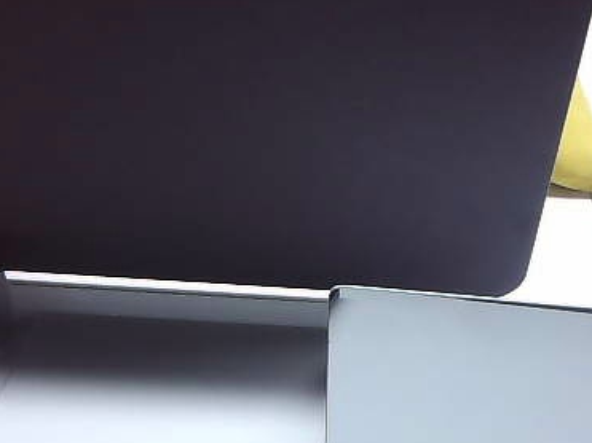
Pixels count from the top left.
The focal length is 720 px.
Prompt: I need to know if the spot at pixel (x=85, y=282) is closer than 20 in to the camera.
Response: no

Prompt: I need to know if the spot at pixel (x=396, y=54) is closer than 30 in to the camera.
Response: yes

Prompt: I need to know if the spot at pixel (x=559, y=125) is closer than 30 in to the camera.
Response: yes

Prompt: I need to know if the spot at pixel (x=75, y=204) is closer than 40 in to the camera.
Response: yes

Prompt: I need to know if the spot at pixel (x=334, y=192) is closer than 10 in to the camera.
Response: no

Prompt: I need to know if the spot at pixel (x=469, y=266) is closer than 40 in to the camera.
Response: yes

